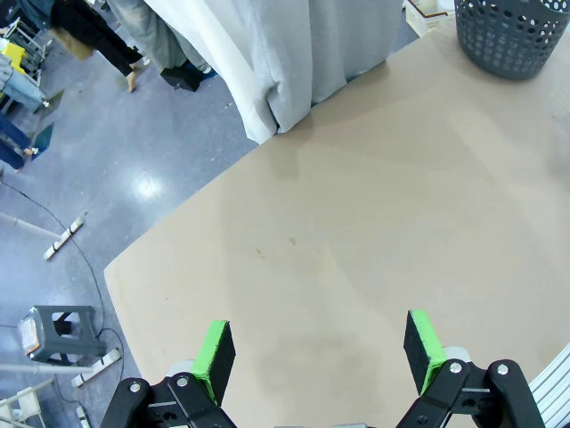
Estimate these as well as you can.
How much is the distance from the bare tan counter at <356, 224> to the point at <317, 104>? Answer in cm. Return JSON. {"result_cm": 23.8}
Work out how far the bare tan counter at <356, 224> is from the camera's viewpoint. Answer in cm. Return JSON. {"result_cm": 47.9}
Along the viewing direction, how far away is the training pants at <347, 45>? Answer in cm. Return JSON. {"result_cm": 47.5}
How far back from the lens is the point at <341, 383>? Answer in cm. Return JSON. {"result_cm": 41.5}
